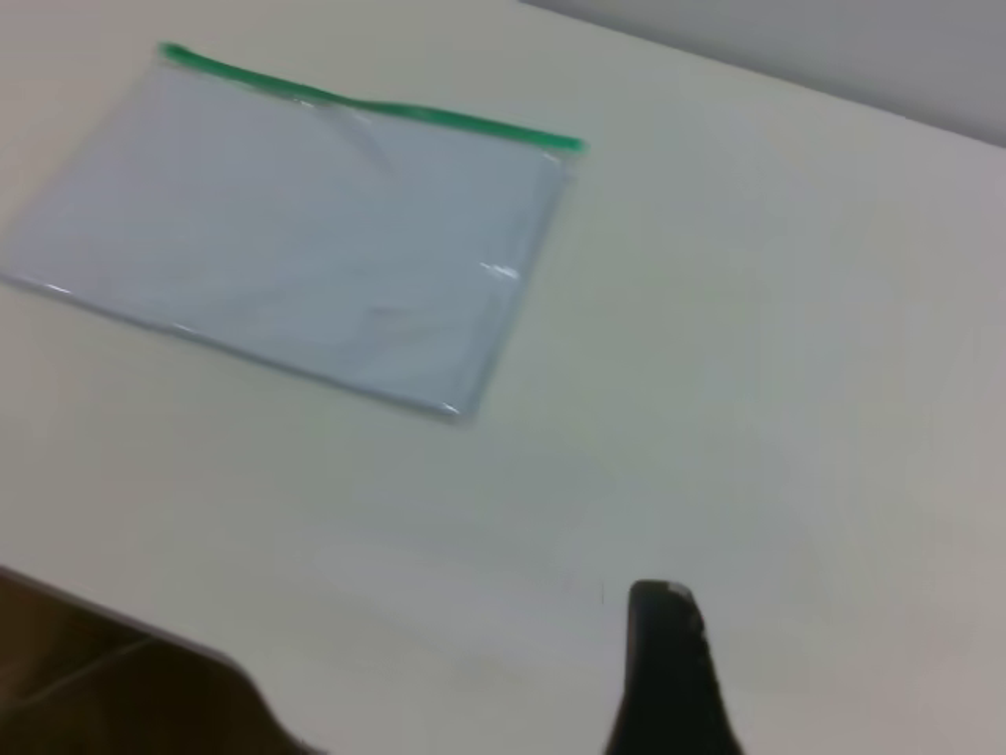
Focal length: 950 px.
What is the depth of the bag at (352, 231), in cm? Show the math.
Actual span: about 31.9 cm
Endpoints: (79, 148), (526, 284)
Span in pixels = sqrt((526 - 79)^2 + (284 - 148)^2) = 467 px
Depth = focal length * actual span / span in pixels = 950 * 31.9 / 467 = 64.9 cm
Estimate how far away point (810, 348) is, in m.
0.599
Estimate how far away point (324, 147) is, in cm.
67.0
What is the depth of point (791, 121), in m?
0.715
